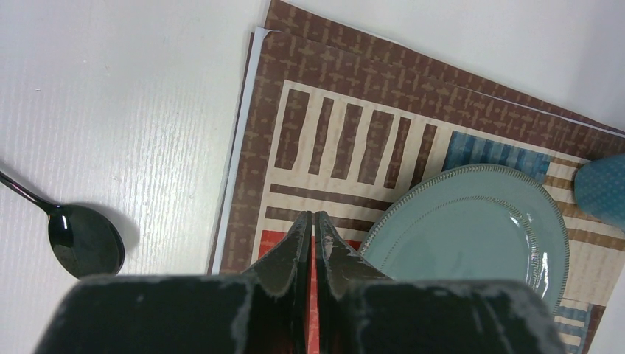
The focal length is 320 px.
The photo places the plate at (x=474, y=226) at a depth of 27 cm.
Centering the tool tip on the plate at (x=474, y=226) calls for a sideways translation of 14 cm to the right.
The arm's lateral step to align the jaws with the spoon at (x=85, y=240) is 14 cm to the left.
